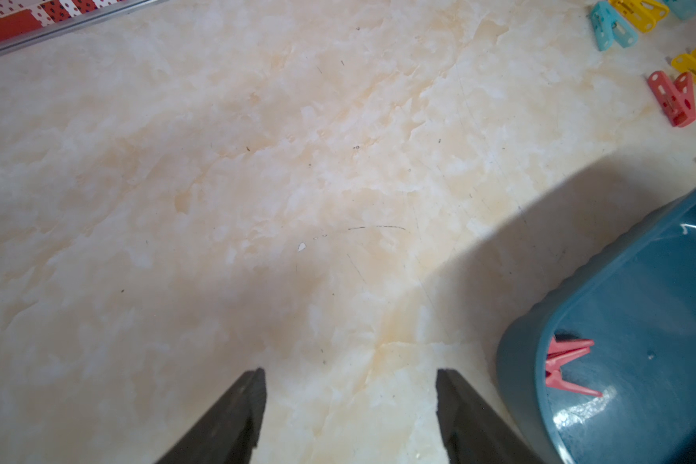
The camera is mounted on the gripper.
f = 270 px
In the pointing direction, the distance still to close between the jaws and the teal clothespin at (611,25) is 27.5cm.
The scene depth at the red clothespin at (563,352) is 18.6cm.
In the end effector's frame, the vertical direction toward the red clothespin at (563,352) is down.
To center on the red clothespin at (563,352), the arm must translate right.
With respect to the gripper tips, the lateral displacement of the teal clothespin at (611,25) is 27.4cm to the right.
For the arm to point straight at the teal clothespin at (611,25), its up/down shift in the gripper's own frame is 14.4cm up.
